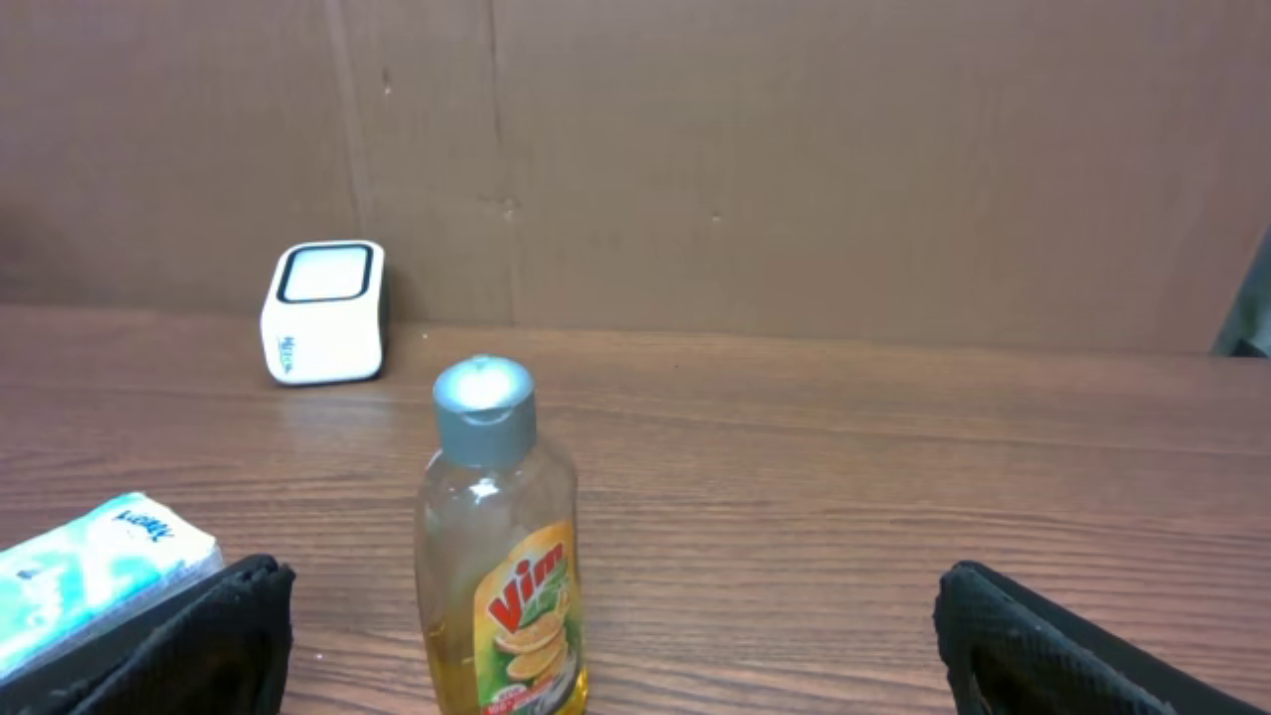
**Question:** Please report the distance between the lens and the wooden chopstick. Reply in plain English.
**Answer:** I don't see the wooden chopstick anywhere in the frame.

